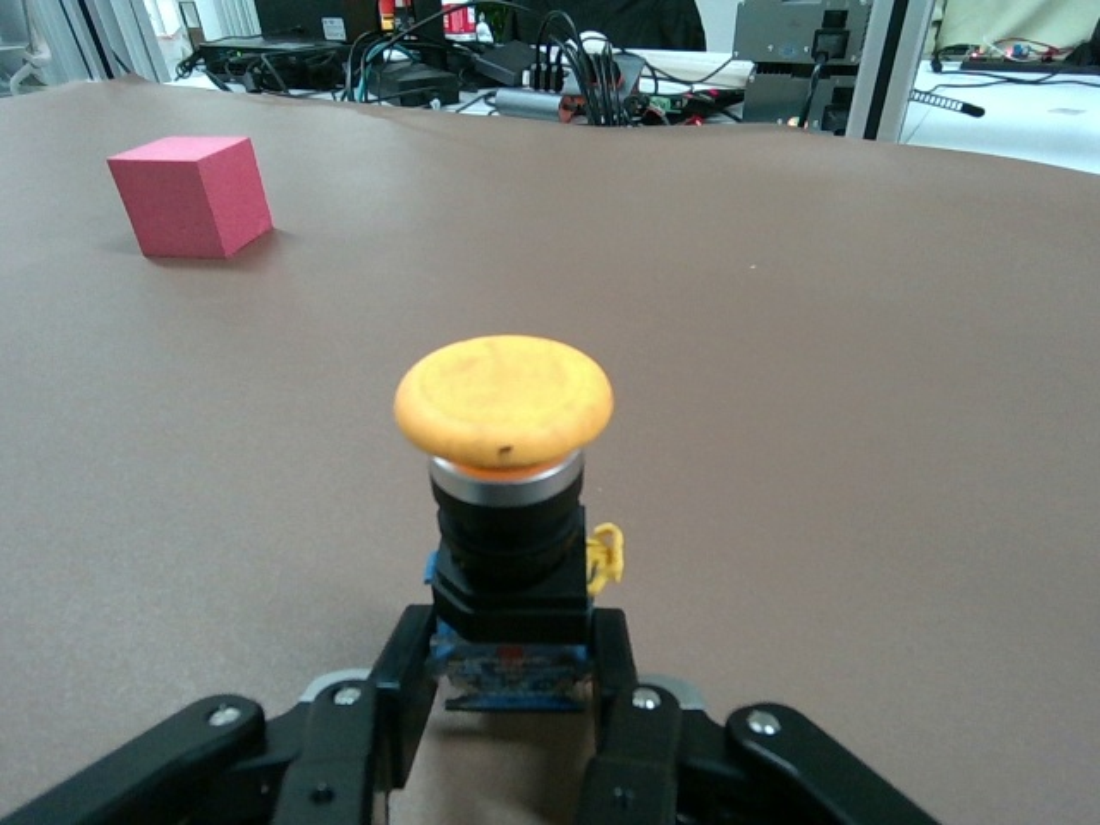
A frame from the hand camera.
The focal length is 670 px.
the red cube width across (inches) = 3.1
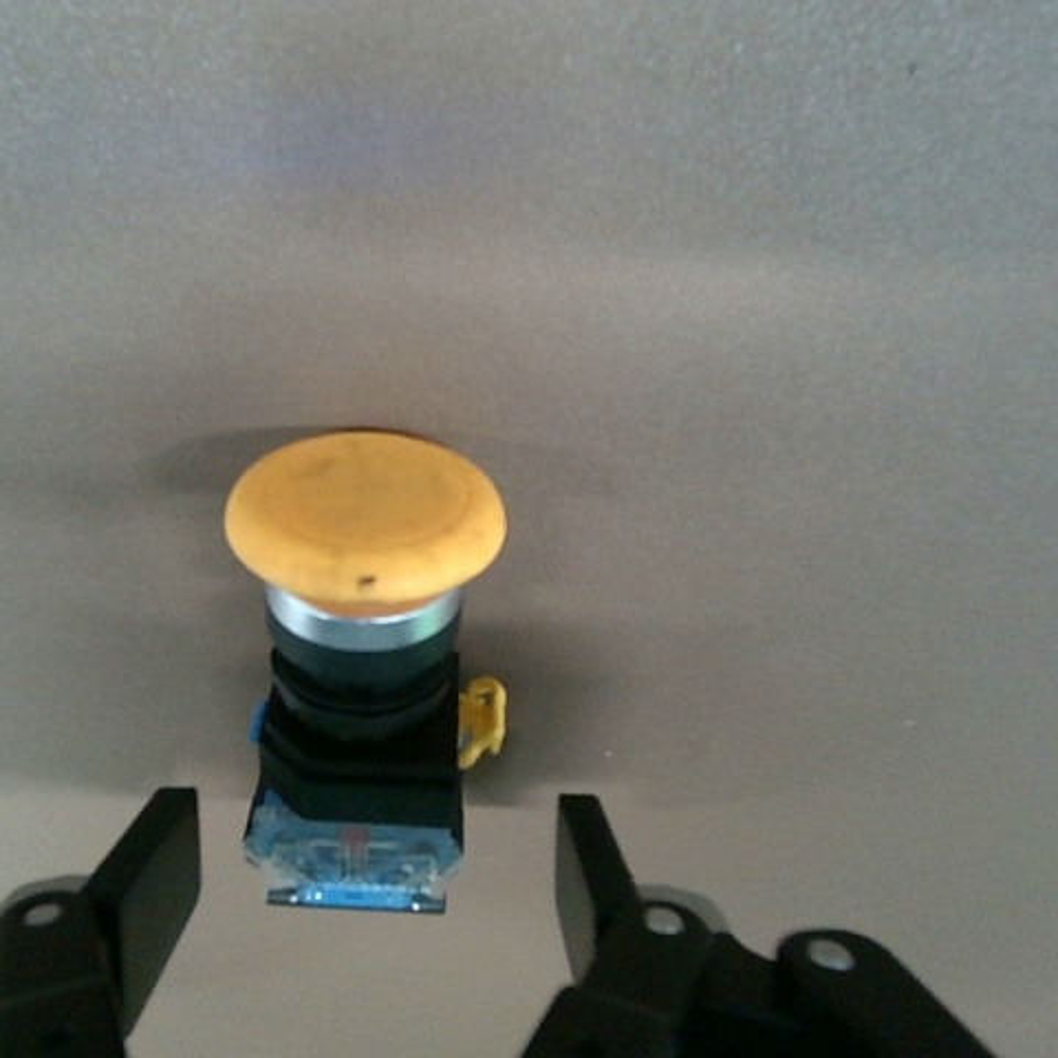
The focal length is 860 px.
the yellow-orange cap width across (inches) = 1.5
